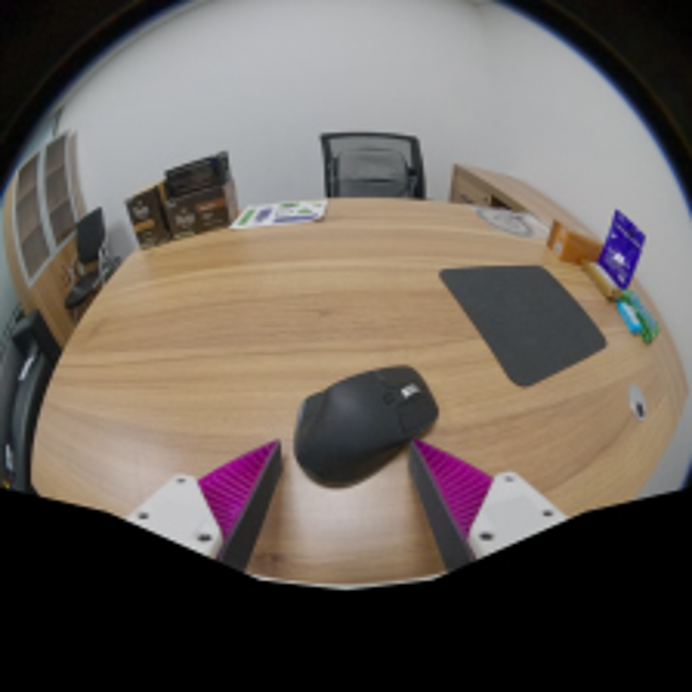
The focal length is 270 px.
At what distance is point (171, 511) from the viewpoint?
69mm

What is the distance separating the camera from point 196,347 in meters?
0.276

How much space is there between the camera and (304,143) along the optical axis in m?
1.278

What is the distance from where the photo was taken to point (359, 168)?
2.782 ft

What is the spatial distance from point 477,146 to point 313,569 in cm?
203.6

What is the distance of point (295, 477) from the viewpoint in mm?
188

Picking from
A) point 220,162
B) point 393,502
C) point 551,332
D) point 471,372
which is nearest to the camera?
point 393,502

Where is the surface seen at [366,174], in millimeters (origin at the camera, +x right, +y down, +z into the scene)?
(73, -636, 865)

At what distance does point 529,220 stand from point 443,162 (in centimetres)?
116.0

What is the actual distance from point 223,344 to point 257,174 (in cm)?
161.3

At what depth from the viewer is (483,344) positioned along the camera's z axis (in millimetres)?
275

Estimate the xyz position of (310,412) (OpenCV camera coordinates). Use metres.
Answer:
(-0.028, 0.052, 0.204)

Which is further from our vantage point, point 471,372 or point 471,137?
point 471,137

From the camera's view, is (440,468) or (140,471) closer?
(440,468)

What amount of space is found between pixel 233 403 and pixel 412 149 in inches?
46.52

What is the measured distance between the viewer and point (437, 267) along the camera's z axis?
377 millimetres

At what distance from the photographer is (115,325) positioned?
0.308m

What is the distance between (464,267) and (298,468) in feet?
1.182

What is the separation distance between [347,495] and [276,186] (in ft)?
5.846

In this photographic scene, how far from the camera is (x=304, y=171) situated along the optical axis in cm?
142.3

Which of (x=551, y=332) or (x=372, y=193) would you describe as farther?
(x=372, y=193)

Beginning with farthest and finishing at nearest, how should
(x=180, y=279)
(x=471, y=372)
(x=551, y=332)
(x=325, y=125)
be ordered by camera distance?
1. (x=325, y=125)
2. (x=180, y=279)
3. (x=551, y=332)
4. (x=471, y=372)

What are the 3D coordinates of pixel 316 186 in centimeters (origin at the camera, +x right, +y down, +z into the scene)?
(-19.0, -100.8, 151.1)
